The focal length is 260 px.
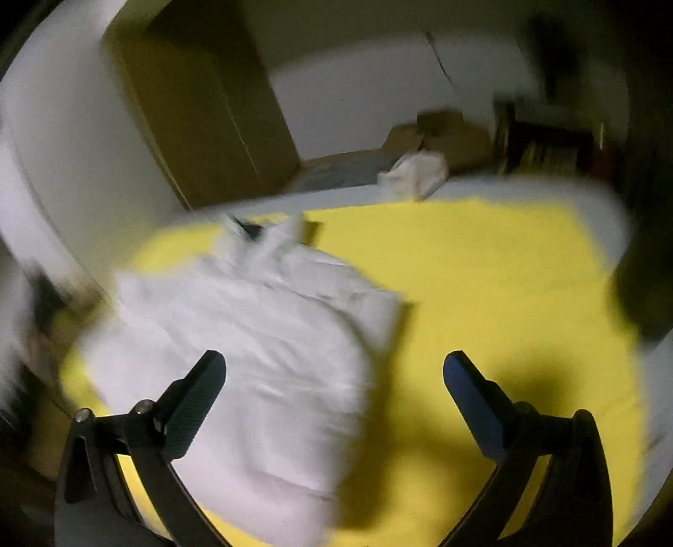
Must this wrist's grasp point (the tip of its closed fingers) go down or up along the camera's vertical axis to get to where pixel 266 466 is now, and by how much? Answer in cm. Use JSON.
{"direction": "down", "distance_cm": 13.6}

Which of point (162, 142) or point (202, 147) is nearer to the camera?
point (162, 142)

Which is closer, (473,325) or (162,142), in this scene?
(473,325)

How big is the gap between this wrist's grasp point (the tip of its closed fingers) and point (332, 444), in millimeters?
119

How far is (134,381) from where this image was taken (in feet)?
0.951

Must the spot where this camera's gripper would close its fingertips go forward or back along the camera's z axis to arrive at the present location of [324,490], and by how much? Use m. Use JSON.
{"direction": "forward", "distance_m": 0.025}

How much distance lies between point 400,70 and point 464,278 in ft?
4.694

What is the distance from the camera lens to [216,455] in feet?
0.638

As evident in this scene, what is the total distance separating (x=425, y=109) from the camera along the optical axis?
1236mm

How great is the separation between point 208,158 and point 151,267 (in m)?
0.632

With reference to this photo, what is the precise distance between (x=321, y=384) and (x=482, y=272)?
0.243m

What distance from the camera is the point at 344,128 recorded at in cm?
150.3

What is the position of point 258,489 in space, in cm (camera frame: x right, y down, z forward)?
(-6.8, 19.1, 16.1)

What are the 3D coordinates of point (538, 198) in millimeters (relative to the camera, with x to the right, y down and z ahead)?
(385, -143, 357)

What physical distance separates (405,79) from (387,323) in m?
1.503

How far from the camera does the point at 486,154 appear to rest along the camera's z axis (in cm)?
101.4

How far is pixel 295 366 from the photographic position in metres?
0.254

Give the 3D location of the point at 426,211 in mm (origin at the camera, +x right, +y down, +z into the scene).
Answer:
(158, -108, 413)

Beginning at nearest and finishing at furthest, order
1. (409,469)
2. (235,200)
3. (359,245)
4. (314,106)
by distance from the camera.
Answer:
(409,469), (359,245), (235,200), (314,106)

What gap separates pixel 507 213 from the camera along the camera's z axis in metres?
0.347

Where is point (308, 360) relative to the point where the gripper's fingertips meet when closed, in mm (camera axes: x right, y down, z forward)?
(-28, 52, 126)

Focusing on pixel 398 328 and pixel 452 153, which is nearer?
pixel 398 328

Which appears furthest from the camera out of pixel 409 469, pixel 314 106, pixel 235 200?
pixel 314 106

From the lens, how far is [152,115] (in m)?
0.669

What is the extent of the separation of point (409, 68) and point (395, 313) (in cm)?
149.6

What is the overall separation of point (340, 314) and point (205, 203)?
991 millimetres

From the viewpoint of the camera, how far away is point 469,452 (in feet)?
0.580
